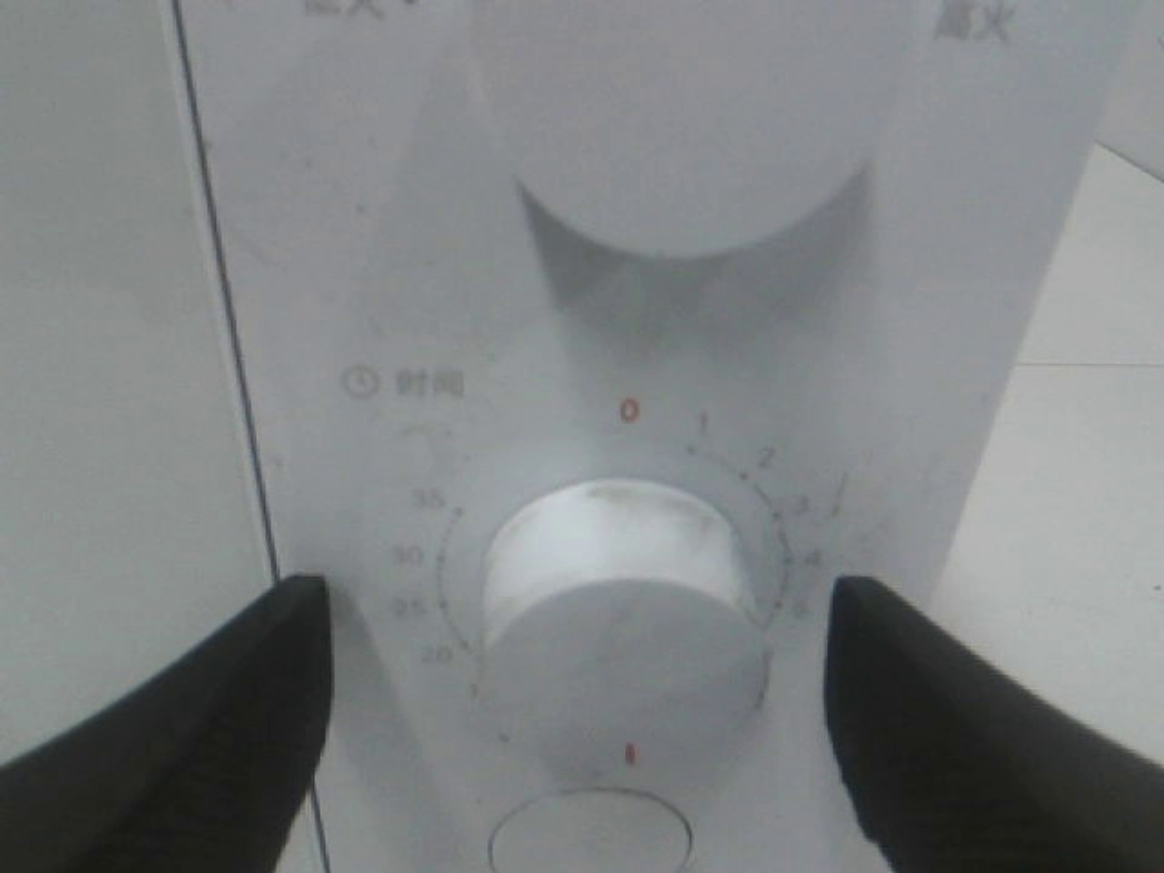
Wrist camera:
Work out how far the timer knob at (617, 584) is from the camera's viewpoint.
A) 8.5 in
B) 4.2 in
B
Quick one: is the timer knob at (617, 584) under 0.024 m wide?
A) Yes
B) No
B
